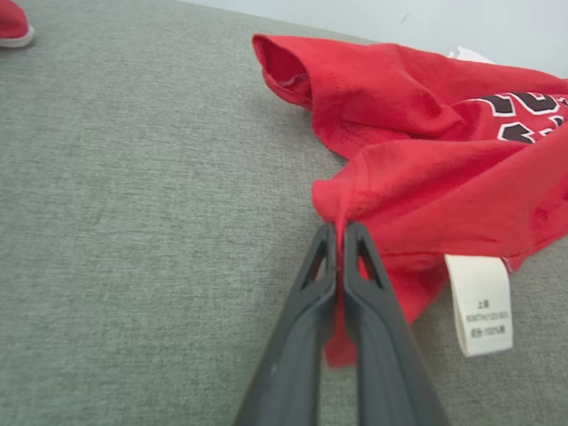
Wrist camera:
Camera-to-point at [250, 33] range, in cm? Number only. 32.3
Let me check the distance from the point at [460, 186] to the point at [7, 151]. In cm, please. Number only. 19.8
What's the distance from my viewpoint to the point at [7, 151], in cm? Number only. 17.4
